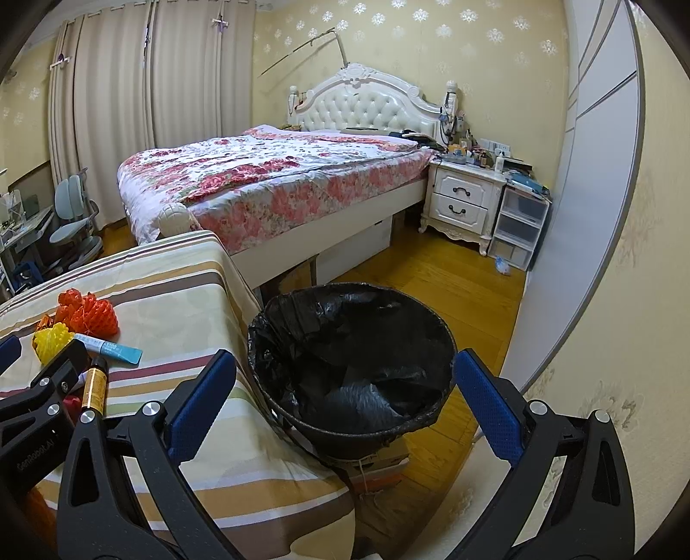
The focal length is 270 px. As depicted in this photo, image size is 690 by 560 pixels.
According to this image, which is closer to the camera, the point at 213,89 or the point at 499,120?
the point at 499,120

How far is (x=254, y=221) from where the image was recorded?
809 millimetres

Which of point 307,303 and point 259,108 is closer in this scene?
point 307,303

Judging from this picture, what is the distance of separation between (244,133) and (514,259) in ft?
8.50

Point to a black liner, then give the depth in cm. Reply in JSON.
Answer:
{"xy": [354, 358], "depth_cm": 42.8}

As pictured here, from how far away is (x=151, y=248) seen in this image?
39.5 cm

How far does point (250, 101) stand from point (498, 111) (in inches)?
108.98

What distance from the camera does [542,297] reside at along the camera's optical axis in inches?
29.13

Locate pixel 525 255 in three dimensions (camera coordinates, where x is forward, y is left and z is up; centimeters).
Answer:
(148.9, -120.9, 15.6)

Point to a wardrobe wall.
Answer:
(604, 172)

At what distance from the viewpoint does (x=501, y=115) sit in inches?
57.68

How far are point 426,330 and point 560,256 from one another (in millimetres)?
650

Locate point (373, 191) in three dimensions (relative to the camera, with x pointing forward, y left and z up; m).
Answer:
(1.275, -0.138, 0.432)

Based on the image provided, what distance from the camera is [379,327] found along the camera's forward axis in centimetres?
42.9

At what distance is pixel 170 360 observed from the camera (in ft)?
0.69

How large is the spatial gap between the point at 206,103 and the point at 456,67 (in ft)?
8.38

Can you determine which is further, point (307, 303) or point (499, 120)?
point (499, 120)

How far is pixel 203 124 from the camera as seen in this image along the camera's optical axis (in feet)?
7.56

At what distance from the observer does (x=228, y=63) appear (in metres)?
2.10
